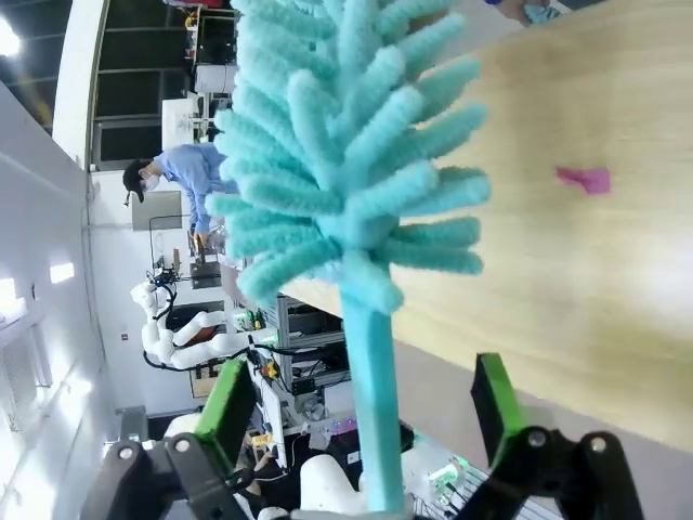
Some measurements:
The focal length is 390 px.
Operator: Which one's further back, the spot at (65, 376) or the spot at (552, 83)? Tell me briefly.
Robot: Probably the spot at (65, 376).
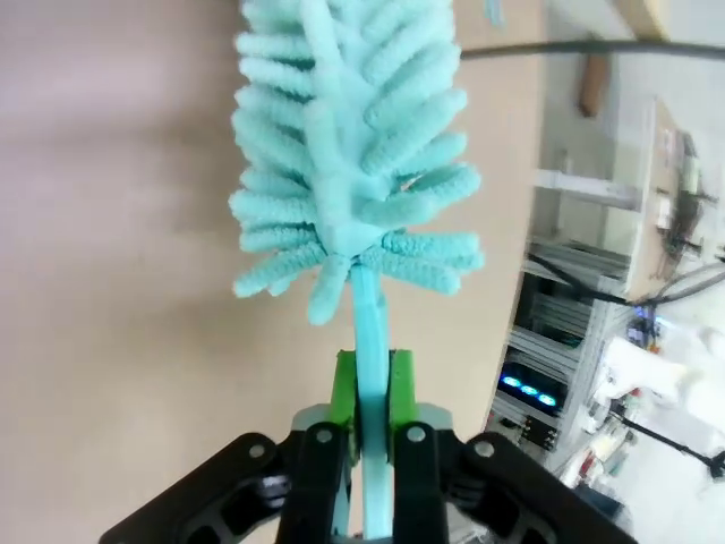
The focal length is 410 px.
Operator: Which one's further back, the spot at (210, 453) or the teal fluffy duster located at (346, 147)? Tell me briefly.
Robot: Probably the spot at (210, 453).
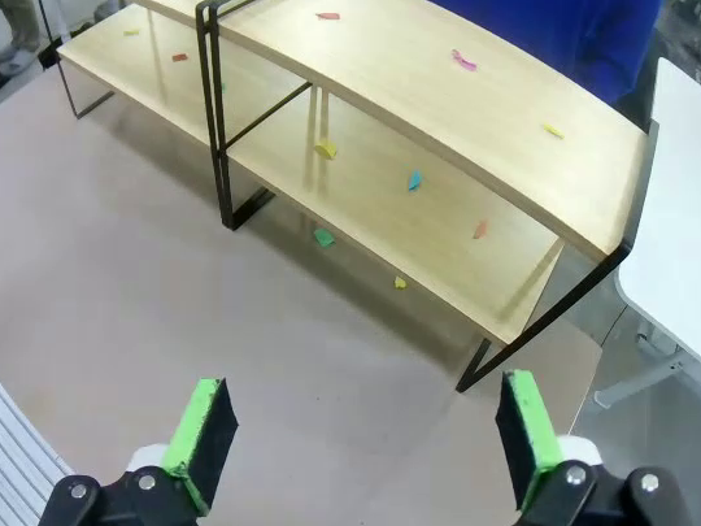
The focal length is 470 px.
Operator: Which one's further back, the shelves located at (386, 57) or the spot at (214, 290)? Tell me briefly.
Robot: Probably the spot at (214, 290).
